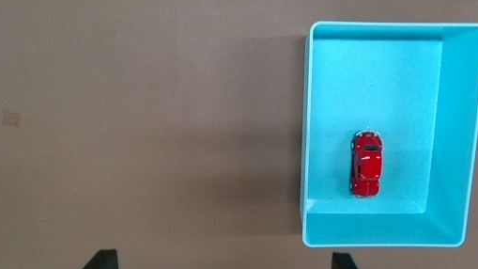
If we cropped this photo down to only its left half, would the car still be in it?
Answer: No
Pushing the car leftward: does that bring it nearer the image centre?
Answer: Yes
